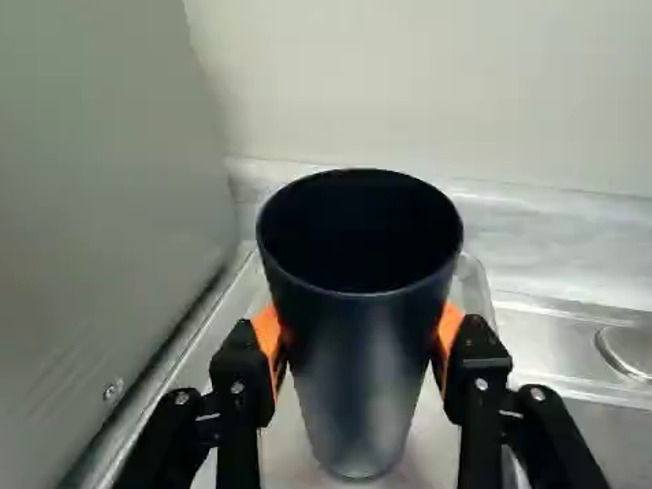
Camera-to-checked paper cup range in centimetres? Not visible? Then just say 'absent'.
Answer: absent
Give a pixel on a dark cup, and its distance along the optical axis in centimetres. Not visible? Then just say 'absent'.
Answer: x=364, y=400, 13 cm
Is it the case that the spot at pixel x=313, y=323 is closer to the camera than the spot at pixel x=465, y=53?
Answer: Yep.
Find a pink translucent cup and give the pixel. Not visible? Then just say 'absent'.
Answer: absent
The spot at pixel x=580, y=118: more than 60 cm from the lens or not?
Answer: Nope.
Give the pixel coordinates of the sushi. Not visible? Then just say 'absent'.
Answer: absent
